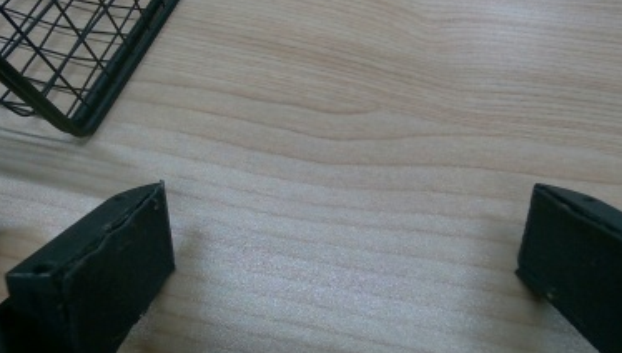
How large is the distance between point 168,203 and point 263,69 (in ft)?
0.18

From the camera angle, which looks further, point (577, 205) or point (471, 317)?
point (471, 317)

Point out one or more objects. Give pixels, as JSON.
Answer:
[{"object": "black wire basket", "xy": [62, 49]}]

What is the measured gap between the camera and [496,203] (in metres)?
0.10

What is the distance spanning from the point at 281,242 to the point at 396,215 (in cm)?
3.3

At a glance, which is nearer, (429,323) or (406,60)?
(429,323)

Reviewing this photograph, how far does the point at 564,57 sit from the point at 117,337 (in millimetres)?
157

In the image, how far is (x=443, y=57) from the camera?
5.01 inches

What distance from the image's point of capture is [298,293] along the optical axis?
0.305ft

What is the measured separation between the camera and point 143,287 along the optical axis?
0.238 feet

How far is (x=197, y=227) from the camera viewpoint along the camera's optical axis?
3.99 inches

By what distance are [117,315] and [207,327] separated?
0.03 metres

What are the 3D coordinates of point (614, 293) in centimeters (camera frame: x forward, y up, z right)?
(6.3, -2.1, 5.3)

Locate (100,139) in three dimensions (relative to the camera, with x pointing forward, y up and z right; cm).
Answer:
(11.4, 1.2, -6.7)

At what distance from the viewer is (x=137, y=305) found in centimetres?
7.0

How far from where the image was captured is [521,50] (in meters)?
0.13

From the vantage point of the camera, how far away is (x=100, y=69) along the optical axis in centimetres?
12.6

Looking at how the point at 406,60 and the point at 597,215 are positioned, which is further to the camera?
the point at 406,60
